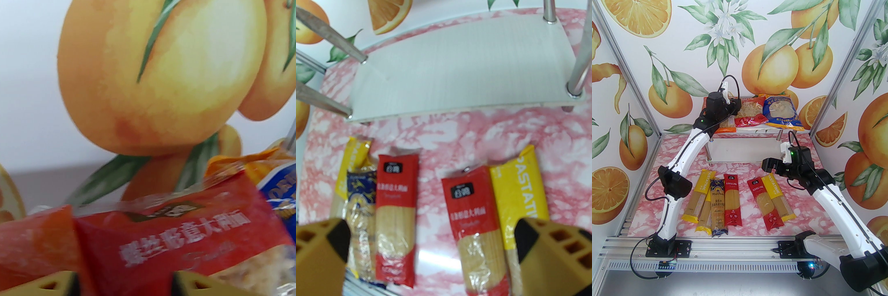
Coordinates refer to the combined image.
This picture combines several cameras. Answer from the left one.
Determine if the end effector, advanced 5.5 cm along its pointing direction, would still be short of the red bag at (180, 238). no
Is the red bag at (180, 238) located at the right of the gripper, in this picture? yes
